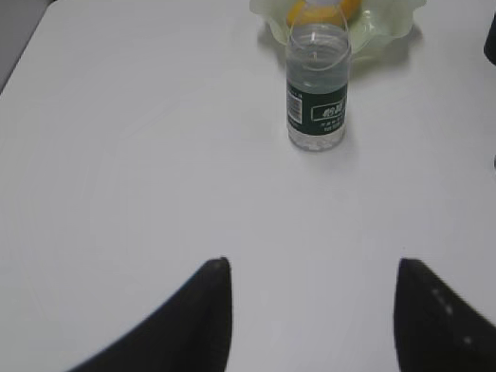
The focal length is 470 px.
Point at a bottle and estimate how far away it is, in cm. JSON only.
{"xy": [319, 51], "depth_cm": 39.7}
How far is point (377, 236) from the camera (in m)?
0.41
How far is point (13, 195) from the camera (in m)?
0.44
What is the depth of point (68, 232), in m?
0.41
